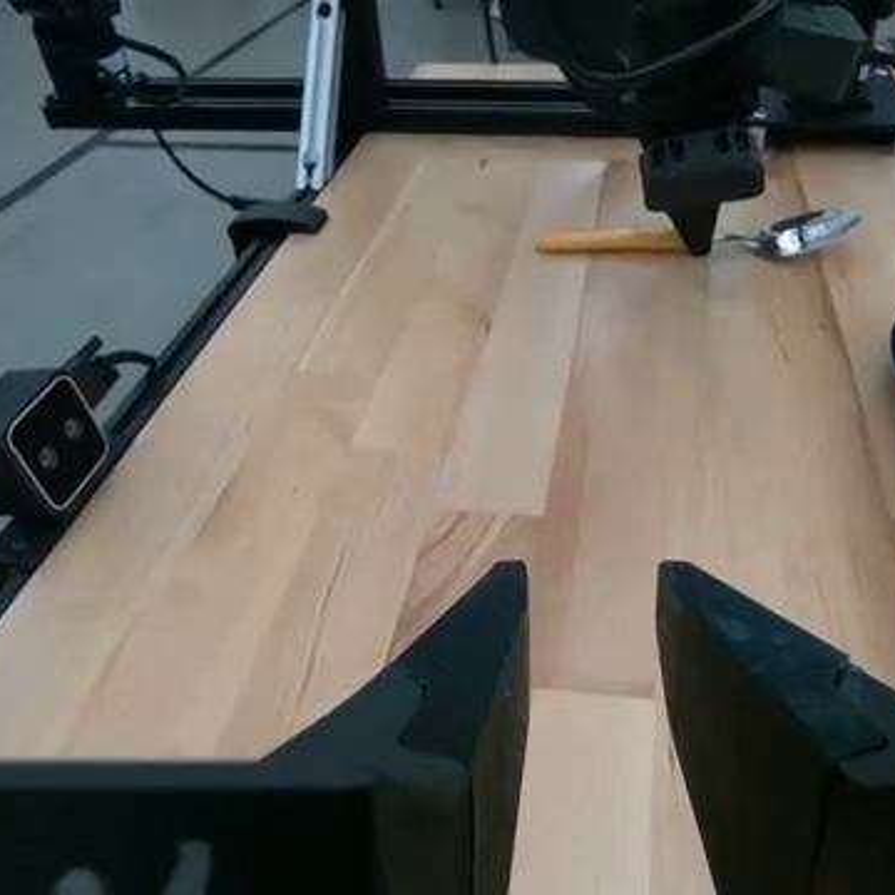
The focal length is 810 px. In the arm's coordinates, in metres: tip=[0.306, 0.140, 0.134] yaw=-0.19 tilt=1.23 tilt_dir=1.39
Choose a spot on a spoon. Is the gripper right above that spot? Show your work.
Spoon: at (809, 234)
Where the gripper would land: below the picture
Offset right in the picture ≈ 0.153 m
Offset up in the picture ≈ 0.378 m
Picture right, in the arm's axes = (cos(yaw), sin(yaw)) = (cos(-0.19), sin(-0.19)) = (0.982, -0.189)
Picture up, in the arm's axes = (-sin(yaw), cos(yaw)) = (0.189, 0.982)
Move = offset right · picture right + offset up · picture up = 0.153 · (0.982, -0.189) + 0.378 · (0.189, 0.982) = (0.222, 0.342) m
Goal = tip + move = (0.306, 0.140) + (0.222, 0.342) = (0.528, 0.482) m
Distance to move = √(0.222² + 0.342²) = 0.408 m
Lined up (within 0.02 m)? 0.408 ≥ 0.02, so no
